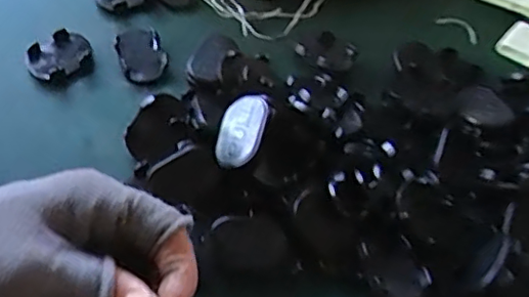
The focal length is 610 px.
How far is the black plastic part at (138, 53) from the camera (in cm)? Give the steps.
Edges: (140, 28), (140, 85)
Physical size ≈ 3.8 cm
Size in pixels = 85 - 28 = 57 px
Depth = focal length × physical size / size in pixels = 610 × 3.8 / 57 = 40.7 cm
